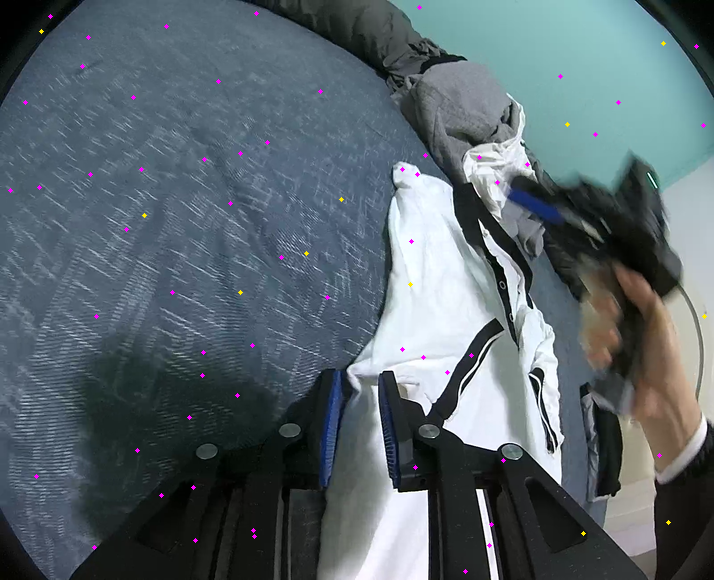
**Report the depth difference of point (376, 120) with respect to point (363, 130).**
4.0cm

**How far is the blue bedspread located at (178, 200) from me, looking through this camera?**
10.4cm

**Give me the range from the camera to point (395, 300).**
17.1cm

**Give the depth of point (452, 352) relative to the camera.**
18.7cm

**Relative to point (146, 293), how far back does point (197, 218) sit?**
2.6cm

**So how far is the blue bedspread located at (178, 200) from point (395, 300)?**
13.5cm

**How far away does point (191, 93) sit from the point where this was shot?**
12.8cm

